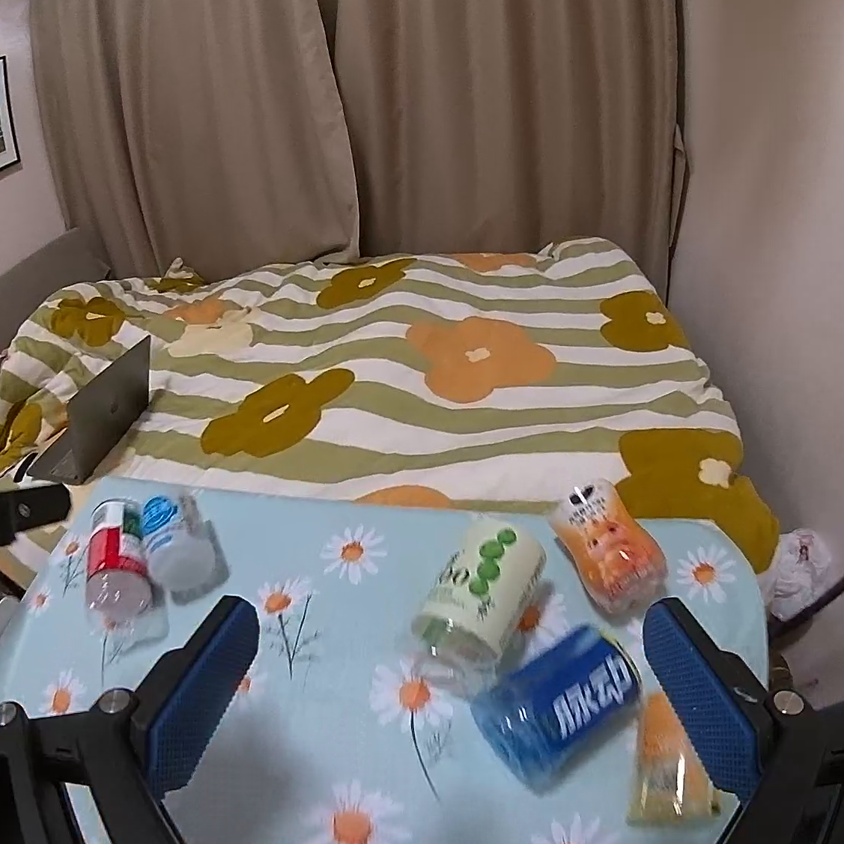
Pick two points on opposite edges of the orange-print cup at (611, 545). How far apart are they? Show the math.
Real size ≈ 5.6 cm
Edges: (575, 570), (641, 526)
Apparent size = √((641 - 575)² + (570 - 526)²) = 79 px
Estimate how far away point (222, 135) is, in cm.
106.9
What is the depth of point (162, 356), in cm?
97.6
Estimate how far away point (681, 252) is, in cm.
114.3
